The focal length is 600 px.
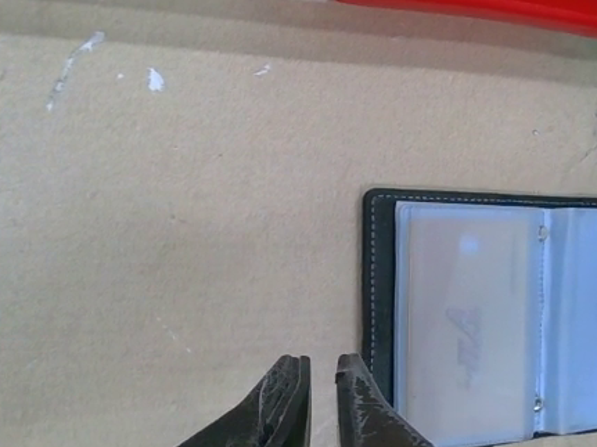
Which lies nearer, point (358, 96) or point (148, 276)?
point (148, 276)

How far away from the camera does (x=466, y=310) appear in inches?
8.84

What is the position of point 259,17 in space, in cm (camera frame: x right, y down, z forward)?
(-1.3, -7.2, 21.6)

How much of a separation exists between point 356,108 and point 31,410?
0.495ft

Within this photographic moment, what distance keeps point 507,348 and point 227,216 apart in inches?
4.78

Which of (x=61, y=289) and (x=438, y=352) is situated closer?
(x=61, y=289)

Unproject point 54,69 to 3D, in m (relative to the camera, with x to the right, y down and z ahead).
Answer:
(-0.076, -0.048, 0.197)

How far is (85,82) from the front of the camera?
0.200 meters

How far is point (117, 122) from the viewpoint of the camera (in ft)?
0.662

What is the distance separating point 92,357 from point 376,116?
5.16 inches

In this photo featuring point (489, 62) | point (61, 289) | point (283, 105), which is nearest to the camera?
point (61, 289)

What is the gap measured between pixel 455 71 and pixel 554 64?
4.9cm

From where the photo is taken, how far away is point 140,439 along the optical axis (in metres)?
0.200

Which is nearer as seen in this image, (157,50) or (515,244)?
(157,50)

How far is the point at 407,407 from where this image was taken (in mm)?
217

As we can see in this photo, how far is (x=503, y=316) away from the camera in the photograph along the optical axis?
229 millimetres

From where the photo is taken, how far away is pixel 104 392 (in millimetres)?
198

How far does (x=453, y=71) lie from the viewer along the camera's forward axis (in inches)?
9.29

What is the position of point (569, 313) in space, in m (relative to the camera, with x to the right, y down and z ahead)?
(0.114, 0.037, 0.237)

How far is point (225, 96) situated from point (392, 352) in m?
0.109

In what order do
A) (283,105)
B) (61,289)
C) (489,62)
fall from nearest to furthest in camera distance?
(61,289) → (283,105) → (489,62)

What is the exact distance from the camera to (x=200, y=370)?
206mm

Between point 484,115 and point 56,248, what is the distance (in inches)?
6.55
